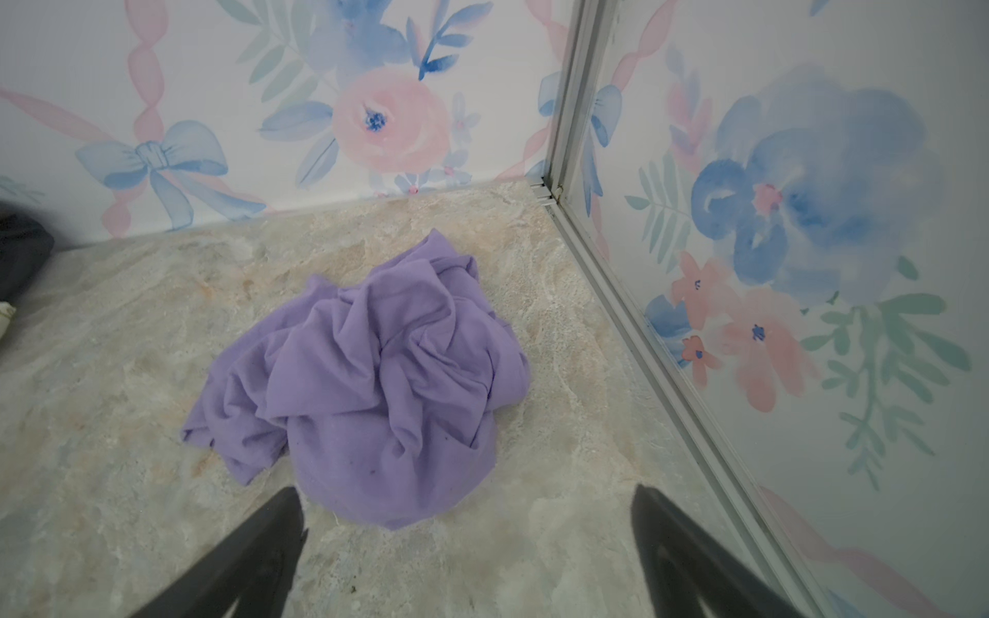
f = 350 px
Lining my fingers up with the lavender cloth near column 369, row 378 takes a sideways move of 2.5 inches to the left.
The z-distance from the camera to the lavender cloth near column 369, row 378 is 9.1 inches.
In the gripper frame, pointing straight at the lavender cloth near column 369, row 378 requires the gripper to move down.
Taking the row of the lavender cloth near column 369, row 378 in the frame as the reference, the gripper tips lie below it.
